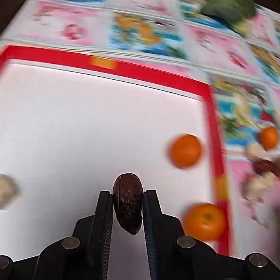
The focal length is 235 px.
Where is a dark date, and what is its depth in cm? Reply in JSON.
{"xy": [127, 204], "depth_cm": 11.4}
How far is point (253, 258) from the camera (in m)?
0.062
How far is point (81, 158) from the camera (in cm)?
21.6
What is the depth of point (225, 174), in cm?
20.8
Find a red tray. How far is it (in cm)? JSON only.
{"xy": [213, 120], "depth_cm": 25.3}
